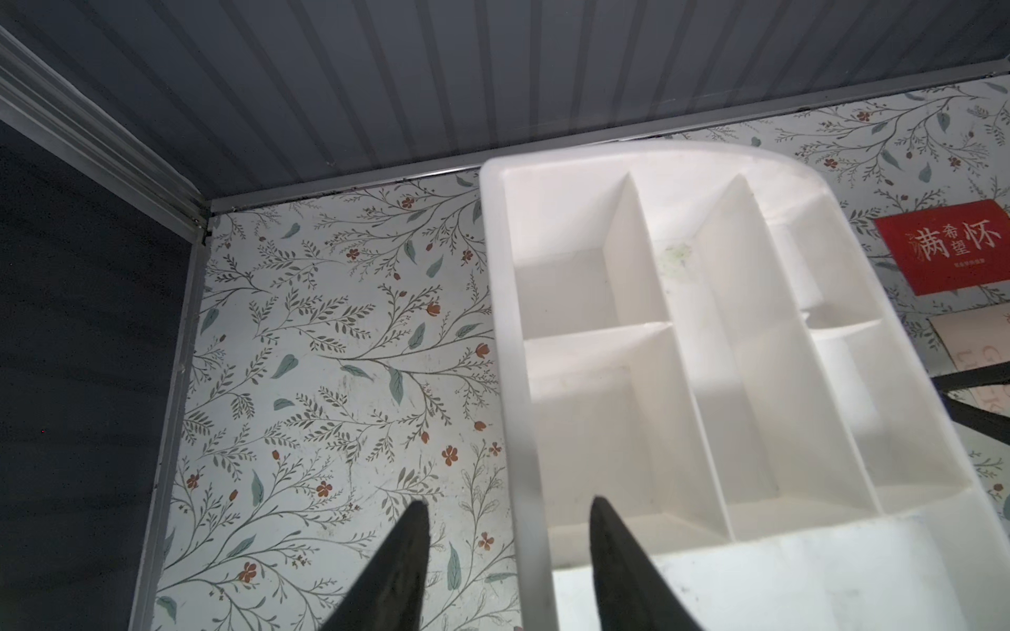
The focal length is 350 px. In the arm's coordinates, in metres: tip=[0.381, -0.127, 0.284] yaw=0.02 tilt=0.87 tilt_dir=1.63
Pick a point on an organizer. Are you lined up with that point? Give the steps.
Organizer: at (513, 328)
Spot straight below the gripper: (507, 510)
Offset right in the image ≈ 0.003 m
Offset up in the image ≈ 0.053 m
Image right, in the arm's axes = (cos(yaw), sin(yaw)) = (cos(0.02), sin(0.02)) = (1.000, 0.020)
Image up, in the arm's axes = (-sin(yaw), cos(yaw)) = (-0.020, 1.000)
Move = offset right × image right + offset up × image up = 0.003 × (1.000, 0.020) + 0.053 × (-0.020, 1.000) = (0.002, 0.053) m
Target = tip + move = (0.381, -0.127) + (0.002, 0.053) = (0.383, -0.074) m
Length of the move = √(0.002² + 0.053²) = 0.053 m
Lined up (within 0.02 m)? 0.053 ≥ 0.02, so no
